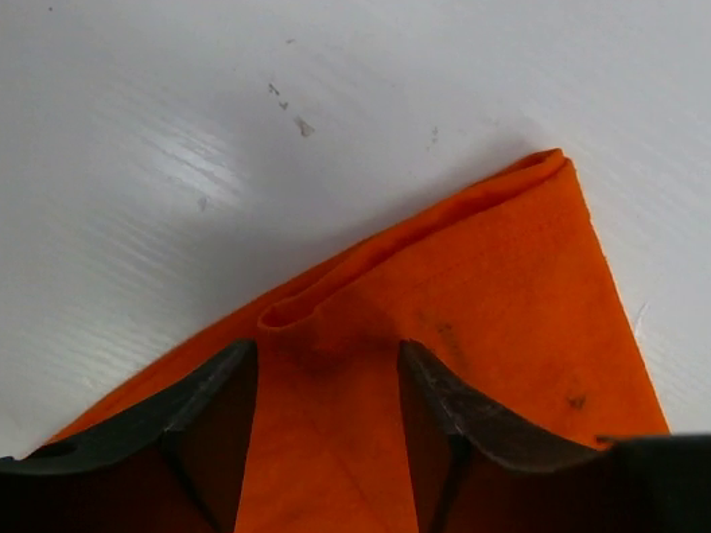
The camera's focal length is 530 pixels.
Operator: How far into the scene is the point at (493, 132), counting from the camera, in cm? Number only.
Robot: 15.6
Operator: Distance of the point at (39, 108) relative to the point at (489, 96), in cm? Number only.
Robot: 12.4
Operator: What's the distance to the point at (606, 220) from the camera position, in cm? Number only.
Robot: 16.7
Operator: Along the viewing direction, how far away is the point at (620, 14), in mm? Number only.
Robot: 154
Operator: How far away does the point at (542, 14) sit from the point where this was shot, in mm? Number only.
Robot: 151
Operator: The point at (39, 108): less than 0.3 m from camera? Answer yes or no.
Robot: yes
